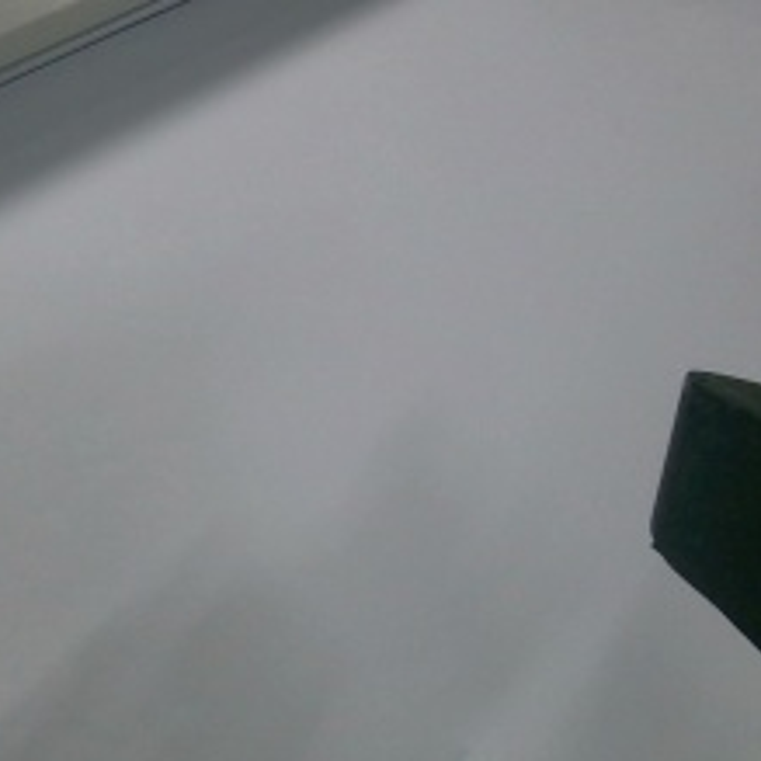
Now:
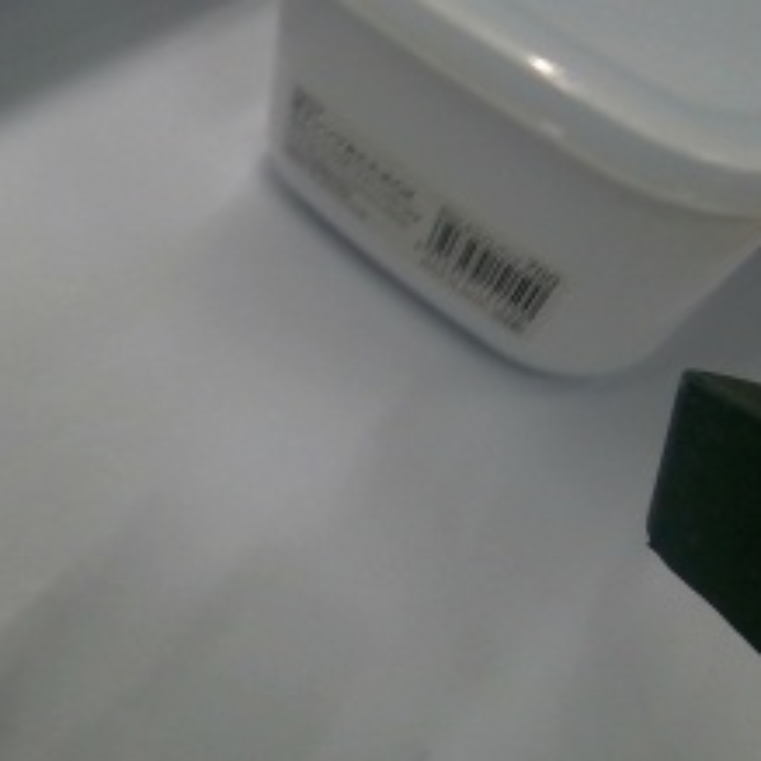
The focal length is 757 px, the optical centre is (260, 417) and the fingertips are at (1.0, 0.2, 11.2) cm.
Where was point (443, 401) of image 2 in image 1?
[469, 414]
